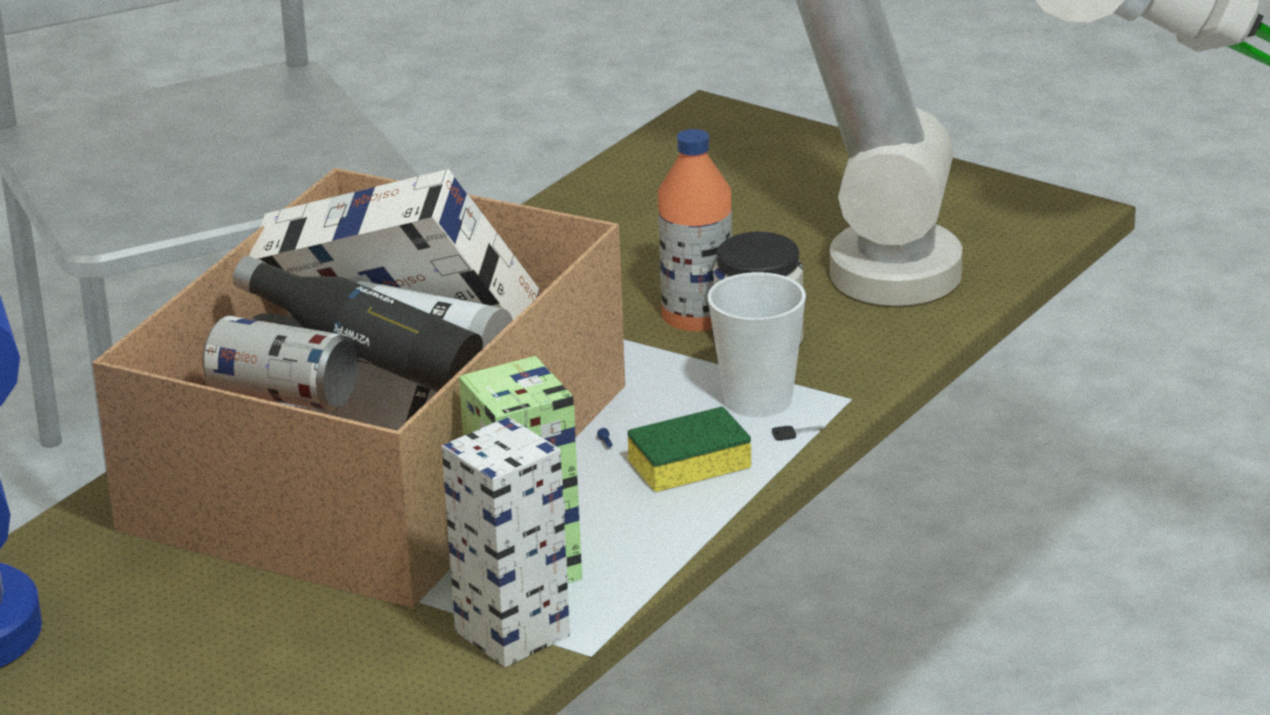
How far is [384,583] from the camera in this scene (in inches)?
105.89

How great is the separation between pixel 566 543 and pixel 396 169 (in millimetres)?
1211

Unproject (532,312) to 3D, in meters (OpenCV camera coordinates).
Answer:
(-0.089, -0.039, 2.785)

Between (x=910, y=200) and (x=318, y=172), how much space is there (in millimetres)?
994

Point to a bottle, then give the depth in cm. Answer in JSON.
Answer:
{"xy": [691, 231], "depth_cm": 303.0}

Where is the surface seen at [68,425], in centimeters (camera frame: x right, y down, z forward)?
(-74.6, 8.9, 423.0)

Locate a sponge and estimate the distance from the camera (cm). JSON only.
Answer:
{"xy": [689, 448], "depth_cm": 283.2}

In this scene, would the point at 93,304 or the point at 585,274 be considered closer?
the point at 585,274

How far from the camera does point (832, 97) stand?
10.023 ft

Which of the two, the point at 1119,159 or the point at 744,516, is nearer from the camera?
the point at 744,516

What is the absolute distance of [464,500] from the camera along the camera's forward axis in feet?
8.421

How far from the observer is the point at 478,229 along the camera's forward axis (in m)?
2.870

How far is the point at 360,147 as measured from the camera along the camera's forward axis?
387.4 centimetres

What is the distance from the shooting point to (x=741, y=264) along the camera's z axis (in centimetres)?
298.8

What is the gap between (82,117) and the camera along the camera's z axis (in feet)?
13.037

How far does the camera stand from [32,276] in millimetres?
4059

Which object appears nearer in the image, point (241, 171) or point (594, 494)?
point (594, 494)

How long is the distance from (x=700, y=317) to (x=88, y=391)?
1.467 meters

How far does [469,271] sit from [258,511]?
301 millimetres
